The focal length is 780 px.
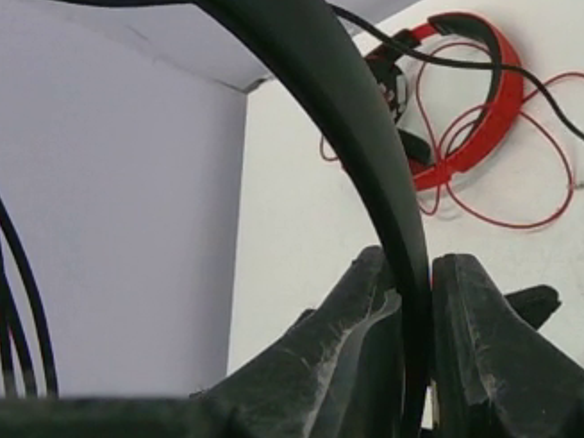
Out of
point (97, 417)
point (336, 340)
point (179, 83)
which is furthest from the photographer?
point (179, 83)

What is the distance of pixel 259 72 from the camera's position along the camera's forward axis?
1024mm

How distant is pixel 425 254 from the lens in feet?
0.390

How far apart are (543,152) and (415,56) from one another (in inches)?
7.19

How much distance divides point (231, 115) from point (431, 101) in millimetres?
369

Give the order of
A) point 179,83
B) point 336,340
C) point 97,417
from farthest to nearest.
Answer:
1. point 179,83
2. point 336,340
3. point 97,417

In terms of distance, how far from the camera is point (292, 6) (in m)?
0.103

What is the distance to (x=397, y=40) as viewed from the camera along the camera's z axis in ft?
2.517

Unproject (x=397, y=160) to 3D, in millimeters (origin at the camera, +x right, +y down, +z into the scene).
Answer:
(16, -9, 114)

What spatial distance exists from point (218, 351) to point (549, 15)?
0.549 metres

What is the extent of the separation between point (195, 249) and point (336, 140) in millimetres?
878

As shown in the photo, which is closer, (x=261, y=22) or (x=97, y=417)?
(x=97, y=417)

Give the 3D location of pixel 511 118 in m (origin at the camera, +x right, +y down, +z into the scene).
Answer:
(0.195, -0.088, 0.663)

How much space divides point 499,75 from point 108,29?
501 mm

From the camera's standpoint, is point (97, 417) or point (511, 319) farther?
point (511, 319)

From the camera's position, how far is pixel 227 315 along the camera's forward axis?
38.61 inches

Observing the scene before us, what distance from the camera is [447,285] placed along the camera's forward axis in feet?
0.389

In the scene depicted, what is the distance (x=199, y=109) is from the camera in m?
1.024

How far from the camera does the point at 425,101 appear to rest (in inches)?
30.03

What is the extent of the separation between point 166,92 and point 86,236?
0.704 ft

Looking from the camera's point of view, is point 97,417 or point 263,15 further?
point 263,15

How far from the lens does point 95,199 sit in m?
0.909

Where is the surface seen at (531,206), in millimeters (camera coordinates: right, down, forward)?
(203, -10, 634)
